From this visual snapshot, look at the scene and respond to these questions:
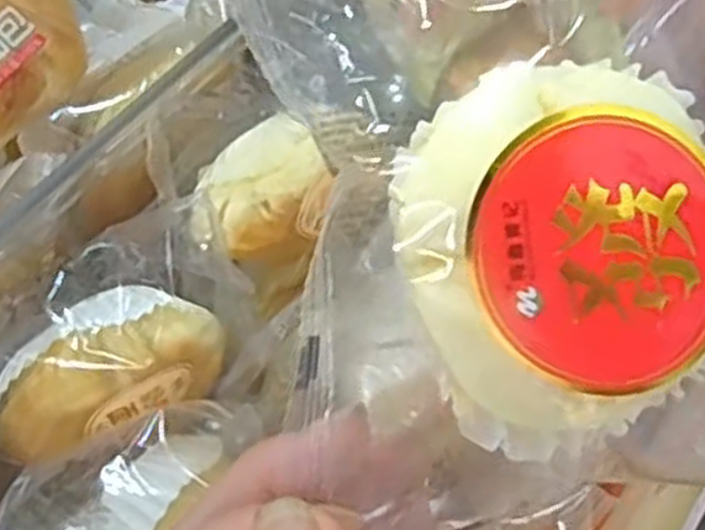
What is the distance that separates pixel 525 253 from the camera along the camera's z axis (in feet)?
0.536

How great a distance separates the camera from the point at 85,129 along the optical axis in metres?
0.410

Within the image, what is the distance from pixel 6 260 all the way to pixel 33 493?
3.96 inches

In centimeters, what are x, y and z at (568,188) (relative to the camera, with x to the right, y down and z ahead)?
(3.7, -1.3, 16.4)

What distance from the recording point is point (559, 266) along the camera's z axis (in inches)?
6.44

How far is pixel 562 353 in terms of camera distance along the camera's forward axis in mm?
165

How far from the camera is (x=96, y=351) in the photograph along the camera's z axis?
35.4 cm

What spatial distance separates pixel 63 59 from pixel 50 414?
0.486 feet

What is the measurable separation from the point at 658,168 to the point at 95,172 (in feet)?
0.954

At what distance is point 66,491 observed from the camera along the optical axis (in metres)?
0.336

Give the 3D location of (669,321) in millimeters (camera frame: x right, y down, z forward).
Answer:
(54, 9, 165)

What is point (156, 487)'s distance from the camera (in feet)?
1.137

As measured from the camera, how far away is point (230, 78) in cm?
41.4

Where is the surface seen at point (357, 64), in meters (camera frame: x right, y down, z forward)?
(0.002, -0.092, 0.424)

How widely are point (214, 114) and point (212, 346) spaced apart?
0.335 feet

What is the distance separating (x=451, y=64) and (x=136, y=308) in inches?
7.48

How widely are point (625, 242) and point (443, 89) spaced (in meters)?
0.291

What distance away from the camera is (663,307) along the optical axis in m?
0.165
